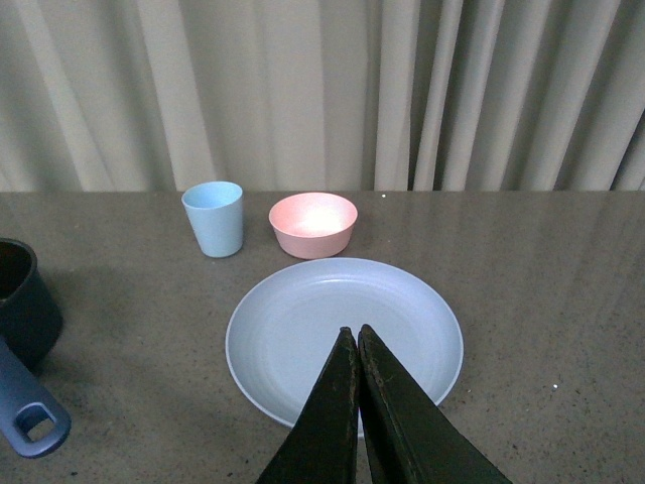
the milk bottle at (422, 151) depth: no milk bottle in view
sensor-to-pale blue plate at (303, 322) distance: 17.0 inches
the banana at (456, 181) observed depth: not in view
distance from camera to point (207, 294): 19.1 inches
